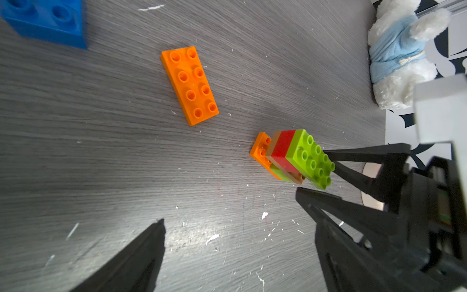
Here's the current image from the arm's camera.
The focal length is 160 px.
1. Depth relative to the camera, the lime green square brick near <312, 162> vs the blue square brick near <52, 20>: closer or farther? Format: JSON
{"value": "farther"}
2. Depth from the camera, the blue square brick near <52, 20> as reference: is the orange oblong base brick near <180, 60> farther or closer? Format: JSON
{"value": "farther"}
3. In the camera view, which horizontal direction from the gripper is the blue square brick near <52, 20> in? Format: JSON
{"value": "left"}
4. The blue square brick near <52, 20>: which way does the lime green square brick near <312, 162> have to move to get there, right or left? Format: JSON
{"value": "left"}
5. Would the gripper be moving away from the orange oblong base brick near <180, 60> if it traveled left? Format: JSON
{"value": false}
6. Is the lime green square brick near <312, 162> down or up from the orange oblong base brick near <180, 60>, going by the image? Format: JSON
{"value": "down"}
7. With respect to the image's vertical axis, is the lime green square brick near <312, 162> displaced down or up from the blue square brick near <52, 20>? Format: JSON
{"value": "down"}
